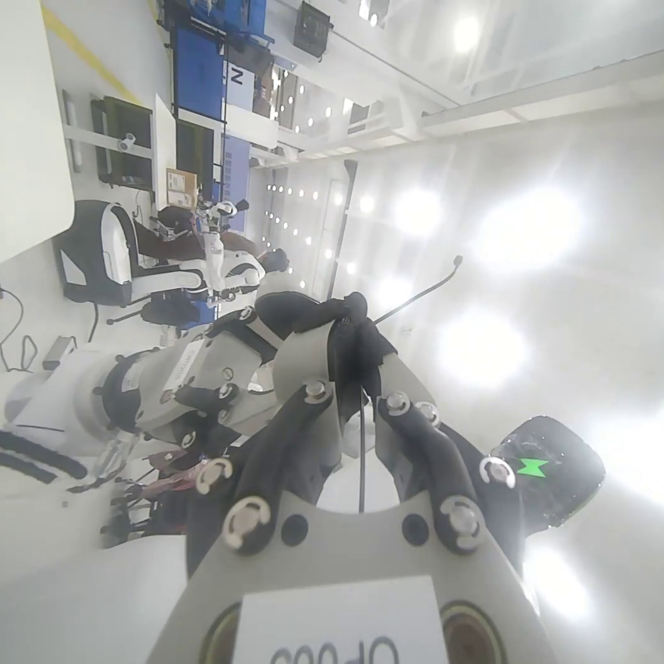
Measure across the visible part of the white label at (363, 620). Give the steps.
Real span ≈ 3.3 cm
Opposite edges: (240, 620), (439, 620)
Apparent span = 439 − 240 = 199 px
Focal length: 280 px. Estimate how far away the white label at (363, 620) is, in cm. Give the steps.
Distance from the camera = focal length × real span ÷ apparent span = 280 × 3.3 ÷ 199 = 4.6 cm
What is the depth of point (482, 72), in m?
4.015
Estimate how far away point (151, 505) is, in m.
3.149
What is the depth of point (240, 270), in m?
2.342
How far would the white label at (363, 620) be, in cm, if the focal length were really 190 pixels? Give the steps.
Distance from the camera = focal length × real span ÷ apparent span = 190 × 3.3 ÷ 199 = 3.2 cm
